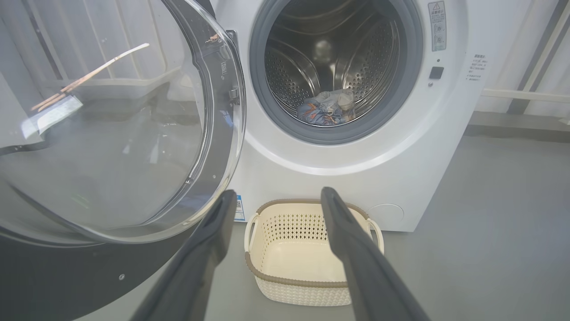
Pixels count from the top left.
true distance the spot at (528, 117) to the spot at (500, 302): 1444 mm
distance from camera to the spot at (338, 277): 530 mm
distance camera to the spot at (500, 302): 465 mm
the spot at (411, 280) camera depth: 516 mm
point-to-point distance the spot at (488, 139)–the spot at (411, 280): 1140 mm
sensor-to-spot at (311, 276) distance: 539 mm
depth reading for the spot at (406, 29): 366 mm
